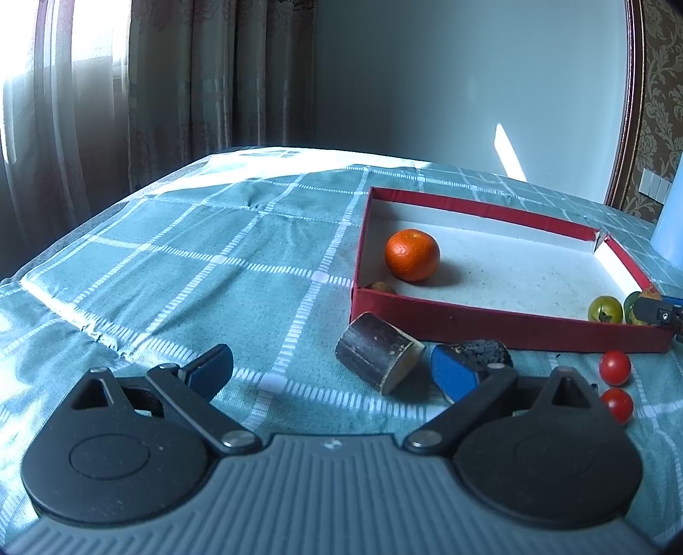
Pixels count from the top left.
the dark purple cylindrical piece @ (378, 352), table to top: 31mm
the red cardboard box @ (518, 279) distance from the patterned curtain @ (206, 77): 860mm
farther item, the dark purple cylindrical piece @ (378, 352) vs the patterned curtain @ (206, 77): The patterned curtain
